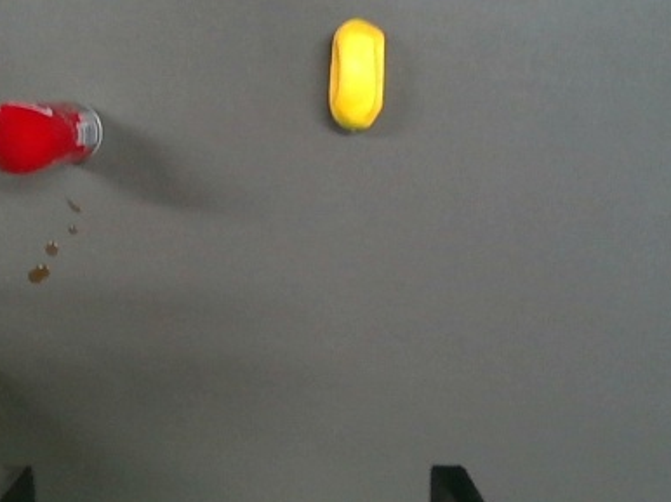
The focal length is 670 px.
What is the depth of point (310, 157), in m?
0.564
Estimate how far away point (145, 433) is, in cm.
63.3
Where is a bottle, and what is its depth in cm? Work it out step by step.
Pixel: (18, 136)
Edges: (18, 103), (18, 172)
Span in the image = 172 − 103 = 69 px
Physical span ≈ 4.9 cm
Depth = focal length × physical span ÷ span in the image = 670 × 4.9 ÷ 69 = 47.6 cm
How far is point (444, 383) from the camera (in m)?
0.599
